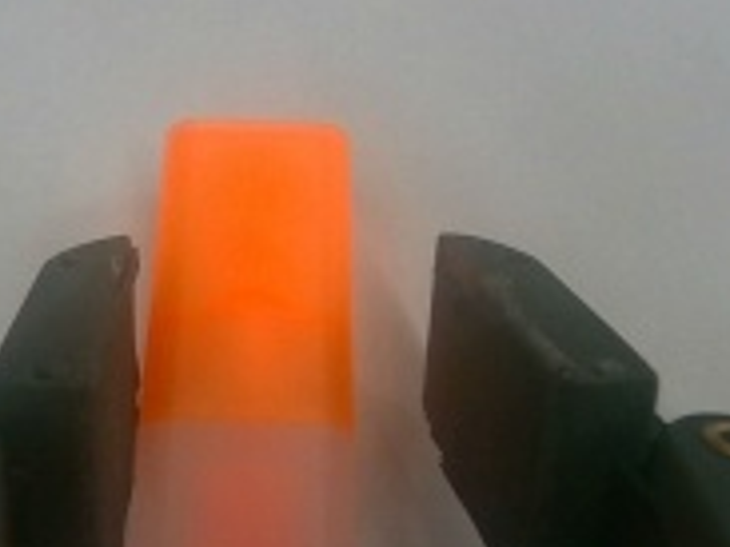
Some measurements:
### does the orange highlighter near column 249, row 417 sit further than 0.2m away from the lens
No

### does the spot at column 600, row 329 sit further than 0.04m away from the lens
Yes

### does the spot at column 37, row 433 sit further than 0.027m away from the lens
Yes

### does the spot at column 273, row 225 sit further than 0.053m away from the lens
Yes

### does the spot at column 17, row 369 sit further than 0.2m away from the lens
No

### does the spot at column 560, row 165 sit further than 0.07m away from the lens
Yes

